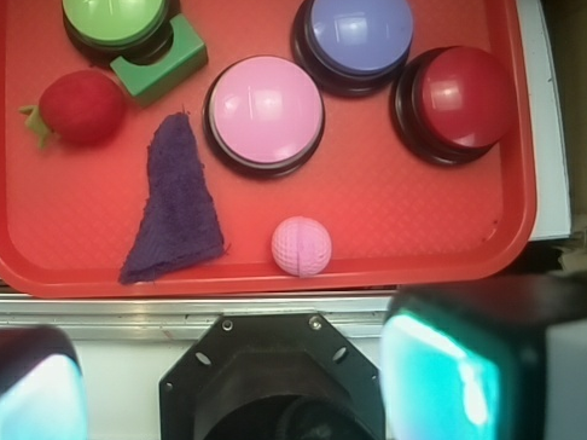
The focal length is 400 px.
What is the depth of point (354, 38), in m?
0.258
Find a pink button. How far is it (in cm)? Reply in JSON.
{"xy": [265, 111], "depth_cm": 25.7}
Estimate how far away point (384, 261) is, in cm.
28.3
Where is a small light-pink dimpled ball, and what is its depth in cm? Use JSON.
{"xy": [300, 244], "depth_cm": 25.9}
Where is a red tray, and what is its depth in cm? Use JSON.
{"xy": [412, 214], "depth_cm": 28.8}
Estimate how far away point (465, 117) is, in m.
0.258
